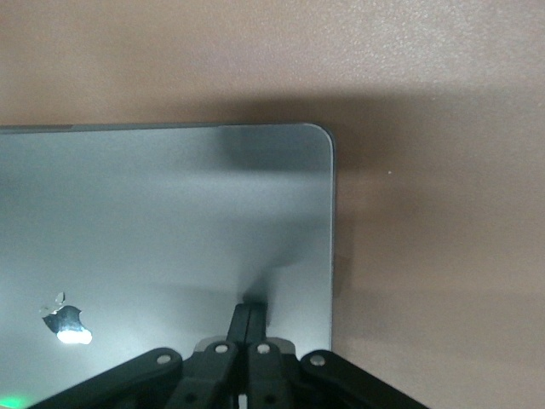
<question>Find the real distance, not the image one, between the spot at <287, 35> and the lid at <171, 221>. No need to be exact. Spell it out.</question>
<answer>four inches</answer>
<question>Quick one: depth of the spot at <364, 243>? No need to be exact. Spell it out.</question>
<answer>six inches</answer>
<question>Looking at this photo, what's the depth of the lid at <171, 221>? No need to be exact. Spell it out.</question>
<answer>six inches</answer>
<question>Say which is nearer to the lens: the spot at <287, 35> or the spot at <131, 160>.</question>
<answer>the spot at <287, 35></answer>
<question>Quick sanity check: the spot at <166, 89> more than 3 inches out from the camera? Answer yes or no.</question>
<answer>yes</answer>
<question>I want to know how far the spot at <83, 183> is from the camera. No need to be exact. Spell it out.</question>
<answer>six inches</answer>
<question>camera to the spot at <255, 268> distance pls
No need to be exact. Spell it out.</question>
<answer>six inches</answer>
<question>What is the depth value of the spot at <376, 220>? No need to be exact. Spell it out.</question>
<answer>six inches</answer>
